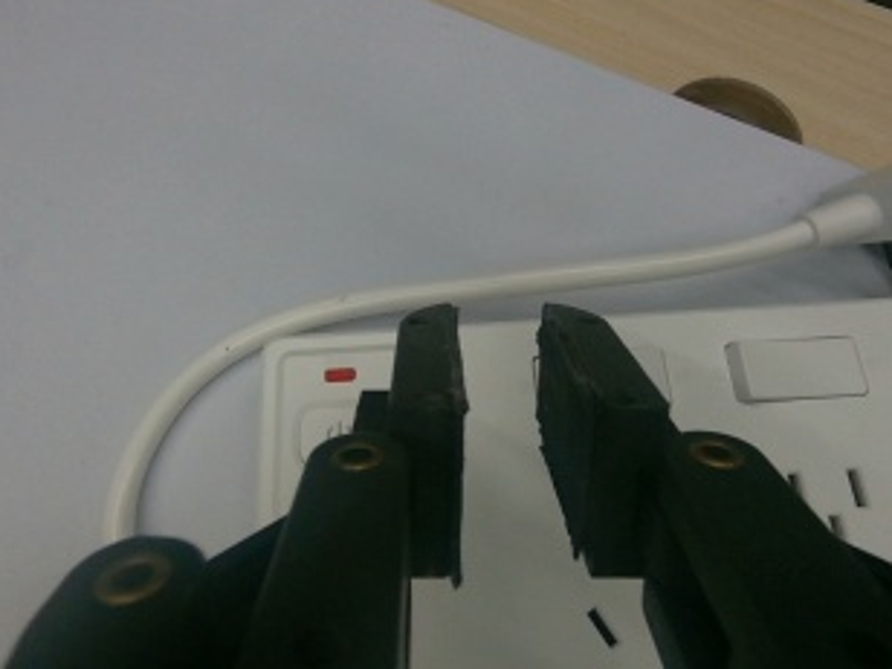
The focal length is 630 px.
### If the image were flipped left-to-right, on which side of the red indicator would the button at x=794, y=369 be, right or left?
Left.

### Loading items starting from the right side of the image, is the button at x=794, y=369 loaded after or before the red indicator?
Before.

